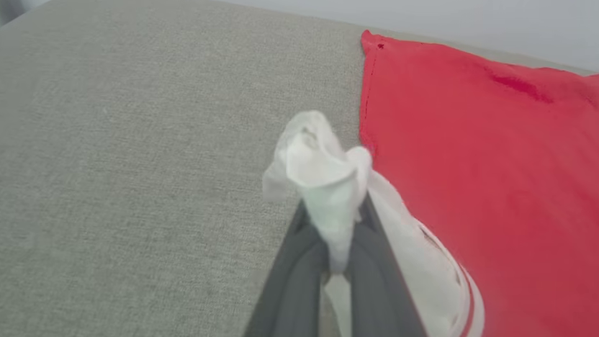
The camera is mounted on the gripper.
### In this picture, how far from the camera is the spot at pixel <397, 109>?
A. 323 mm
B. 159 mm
A.

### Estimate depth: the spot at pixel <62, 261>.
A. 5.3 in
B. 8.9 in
B.

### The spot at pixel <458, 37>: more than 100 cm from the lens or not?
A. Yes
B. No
B.

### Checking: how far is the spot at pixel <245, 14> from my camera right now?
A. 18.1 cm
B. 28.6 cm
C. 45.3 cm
C.

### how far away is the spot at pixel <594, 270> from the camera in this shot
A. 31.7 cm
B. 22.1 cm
B.

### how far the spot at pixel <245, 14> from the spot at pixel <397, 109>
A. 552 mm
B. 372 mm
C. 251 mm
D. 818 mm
C.

